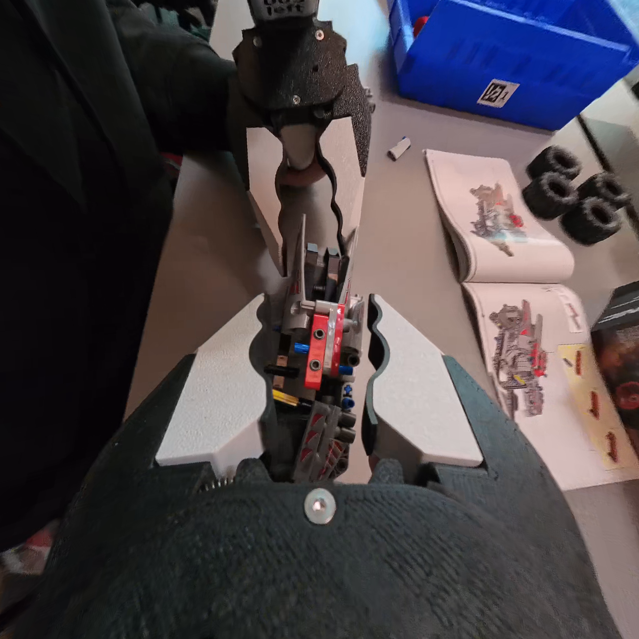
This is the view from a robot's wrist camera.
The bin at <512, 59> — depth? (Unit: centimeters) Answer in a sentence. The bin at <512, 59> sits 33.2 cm from the camera.
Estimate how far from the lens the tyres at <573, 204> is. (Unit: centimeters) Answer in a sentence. The tyres at <573, 204> is at a depth of 32.5 cm.
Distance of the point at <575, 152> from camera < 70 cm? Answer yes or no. yes
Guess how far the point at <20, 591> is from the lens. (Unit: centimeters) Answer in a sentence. The depth of the point at <20, 591> is 47.3 cm.
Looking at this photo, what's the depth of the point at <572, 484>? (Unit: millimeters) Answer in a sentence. The point at <572, 484> sits 226 mm from the camera.
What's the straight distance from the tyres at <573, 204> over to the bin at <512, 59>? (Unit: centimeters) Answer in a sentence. Measured in 3D, the distance from the tyres at <573, 204> to the bin at <512, 59> is 19.6 cm.
